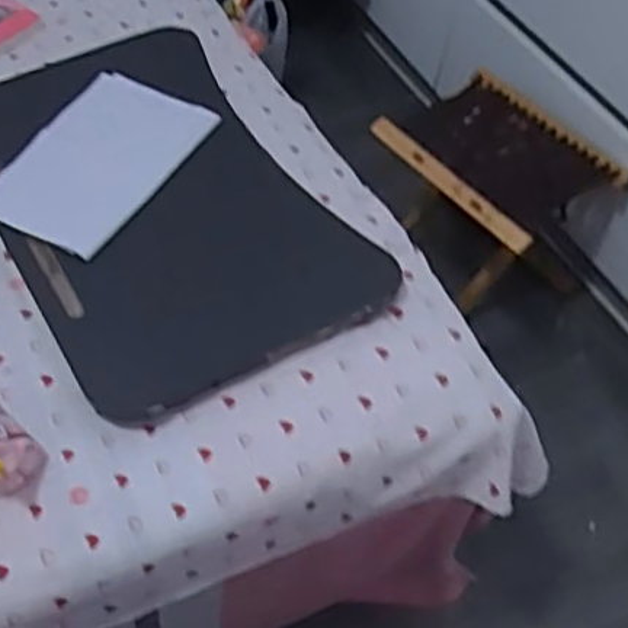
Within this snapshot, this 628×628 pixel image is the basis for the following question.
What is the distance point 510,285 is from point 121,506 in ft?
3.577

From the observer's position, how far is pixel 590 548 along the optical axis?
150.5cm

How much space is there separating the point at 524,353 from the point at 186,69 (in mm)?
866

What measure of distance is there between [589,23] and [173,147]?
1.046 meters

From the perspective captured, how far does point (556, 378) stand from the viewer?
171.2 cm

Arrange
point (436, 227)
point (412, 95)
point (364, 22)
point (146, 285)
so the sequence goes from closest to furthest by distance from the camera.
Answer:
point (146, 285) → point (436, 227) → point (412, 95) → point (364, 22)

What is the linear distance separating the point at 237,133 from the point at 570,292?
2.753 feet

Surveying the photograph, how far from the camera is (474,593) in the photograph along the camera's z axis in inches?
58.60

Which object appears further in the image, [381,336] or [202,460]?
[381,336]

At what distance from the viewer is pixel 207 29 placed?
1365 millimetres

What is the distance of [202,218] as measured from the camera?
1.108 m

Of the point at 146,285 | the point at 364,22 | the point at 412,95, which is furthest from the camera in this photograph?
the point at 364,22

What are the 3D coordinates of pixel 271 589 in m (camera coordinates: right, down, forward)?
(-0.063, 0.385, 1.256)

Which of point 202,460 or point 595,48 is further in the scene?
point 595,48

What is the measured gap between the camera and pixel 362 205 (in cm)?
118.9

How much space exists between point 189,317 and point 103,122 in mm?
325

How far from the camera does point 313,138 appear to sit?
1266 millimetres

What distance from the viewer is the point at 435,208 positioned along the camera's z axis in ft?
5.635

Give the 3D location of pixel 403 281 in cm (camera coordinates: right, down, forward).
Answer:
(10.4, -4.0, 108.1)

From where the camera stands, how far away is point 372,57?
83.52 inches

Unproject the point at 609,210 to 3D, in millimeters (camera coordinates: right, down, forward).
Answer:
(509, -184, 1625)

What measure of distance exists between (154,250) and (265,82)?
1.326 feet

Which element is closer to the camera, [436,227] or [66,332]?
[66,332]
